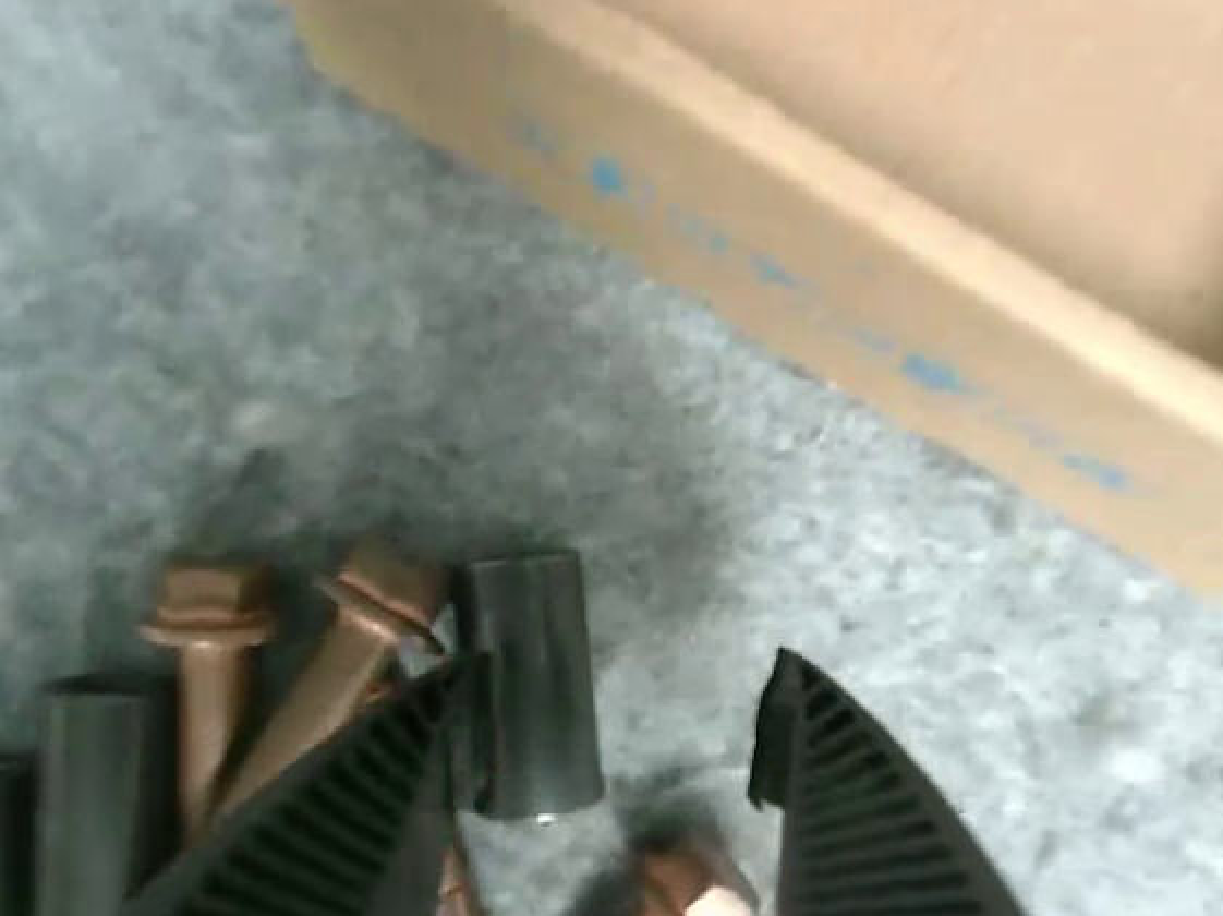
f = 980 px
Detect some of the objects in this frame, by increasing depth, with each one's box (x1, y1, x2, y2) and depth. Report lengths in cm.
1. black cylinder: [453, 550, 604, 820]; 12.9 cm
2. copper hex bolt: [214, 537, 445, 816]; 13.1 cm
3. copper hex bolt: [140, 565, 275, 840]; 13.2 cm

